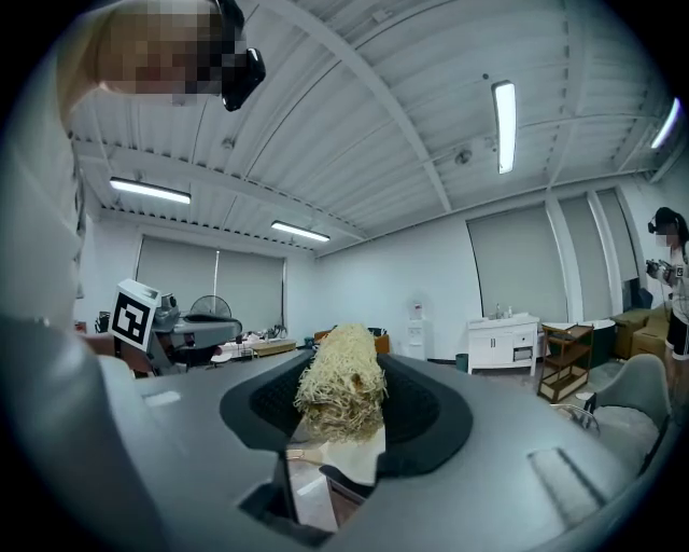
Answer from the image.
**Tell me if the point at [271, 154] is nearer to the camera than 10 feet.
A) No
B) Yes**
B

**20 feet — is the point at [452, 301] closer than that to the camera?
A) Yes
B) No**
A

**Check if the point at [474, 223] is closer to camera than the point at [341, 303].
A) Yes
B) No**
A

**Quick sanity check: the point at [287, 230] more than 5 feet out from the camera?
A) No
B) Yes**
B

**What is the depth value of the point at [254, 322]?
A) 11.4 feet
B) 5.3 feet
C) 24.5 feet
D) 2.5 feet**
A

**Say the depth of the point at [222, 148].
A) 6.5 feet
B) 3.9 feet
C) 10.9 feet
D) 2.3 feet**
B

